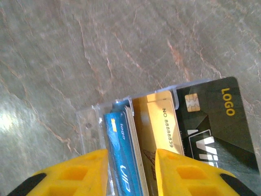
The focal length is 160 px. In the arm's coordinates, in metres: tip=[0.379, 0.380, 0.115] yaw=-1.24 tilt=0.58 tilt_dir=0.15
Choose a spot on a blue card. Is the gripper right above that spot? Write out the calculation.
Blue card: pixel (120, 155)
Where the gripper would land: (130, 151)
Offset right in the image ≈ -0.005 m
Offset up in the image ≈ -0.009 m
Image right, in the arm's axes = (cos(yaw), sin(yaw)) = (cos(-1.24), sin(-1.24)) = (0.325, -0.946)
Image up, in the arm's axes = (-sin(yaw), cos(yaw)) = (0.946, 0.325)
Move = offset right · image right + offset up · image up = -0.005 · (0.325, -0.946) + (-0.009) · (0.946, 0.325) = (-0.010, 0.002) m
Target = tip + move = (0.379, 0.380) + (-0.010, 0.002) = (0.369, 0.382) m
Length of the move = √((-0.010)² + 0.002²) = 0.010 m
Lined up (within 0.02 m)? 0.010 < 0.02, so yes
